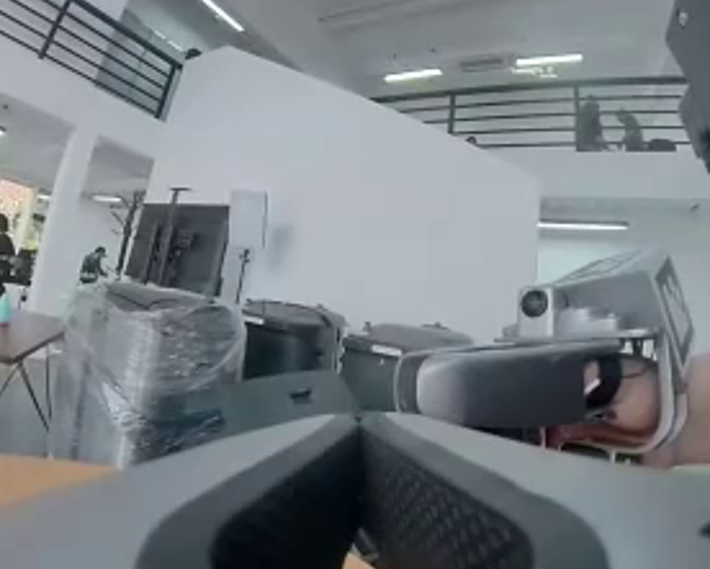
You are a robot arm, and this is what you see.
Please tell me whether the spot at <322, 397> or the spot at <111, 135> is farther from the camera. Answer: The spot at <111, 135>.
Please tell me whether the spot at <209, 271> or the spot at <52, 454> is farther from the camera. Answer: The spot at <209, 271>.
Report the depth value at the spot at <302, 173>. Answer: Roughly 13.2 feet.
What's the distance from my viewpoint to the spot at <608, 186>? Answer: Roughly 14.0 feet.
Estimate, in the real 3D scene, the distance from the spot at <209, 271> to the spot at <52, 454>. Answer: Roughly 7.6 feet.
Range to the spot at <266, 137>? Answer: Roughly 14.1 feet.
